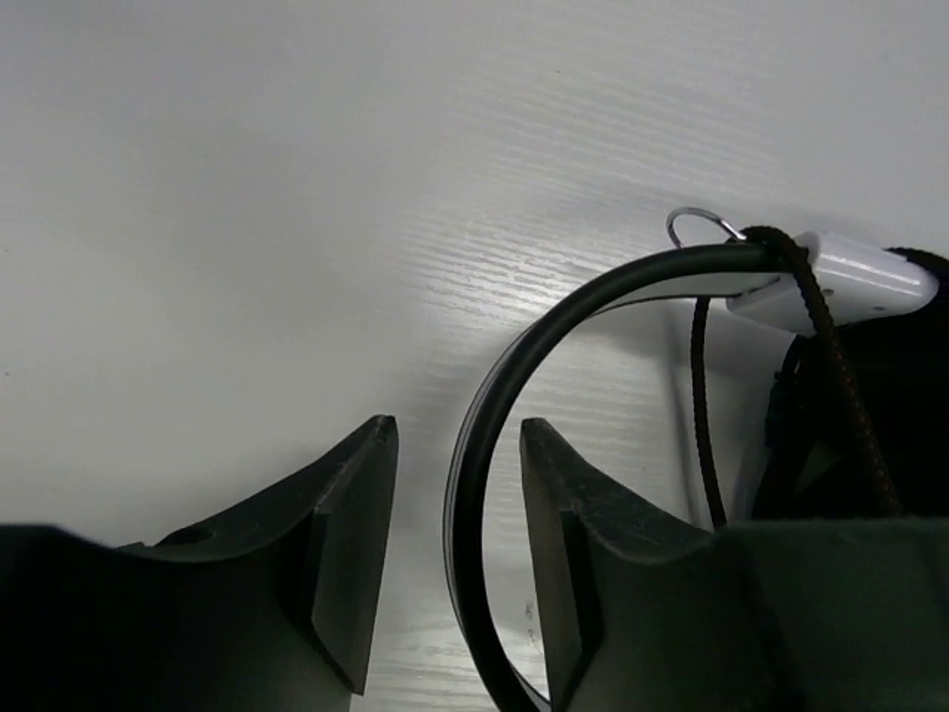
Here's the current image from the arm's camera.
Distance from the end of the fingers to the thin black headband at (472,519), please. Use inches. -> 1 inch.
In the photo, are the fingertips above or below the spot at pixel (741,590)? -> In the photo, the fingertips are above the spot at pixel (741,590).
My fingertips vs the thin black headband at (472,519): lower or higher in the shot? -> In the shot, the fingertips appear higher than the thin black headband at (472,519).
